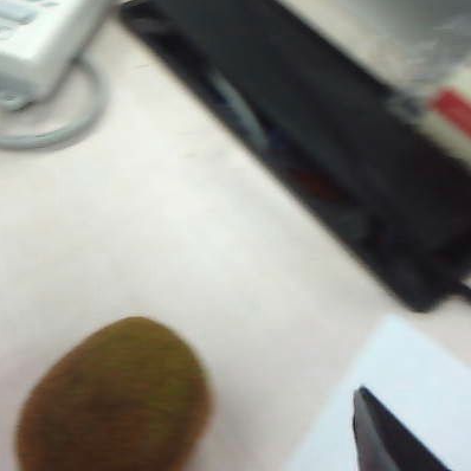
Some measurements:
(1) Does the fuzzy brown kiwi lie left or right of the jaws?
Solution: Left for the fuzzy brown kiwi.
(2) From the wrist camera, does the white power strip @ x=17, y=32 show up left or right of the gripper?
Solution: Should be left.
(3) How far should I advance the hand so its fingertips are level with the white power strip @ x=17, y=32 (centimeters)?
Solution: About 21.8 cm along the axis.
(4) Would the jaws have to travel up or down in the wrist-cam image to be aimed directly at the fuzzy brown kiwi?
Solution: Needs to go down.
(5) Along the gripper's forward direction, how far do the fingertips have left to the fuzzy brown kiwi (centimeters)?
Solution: Close to 4.7 cm.
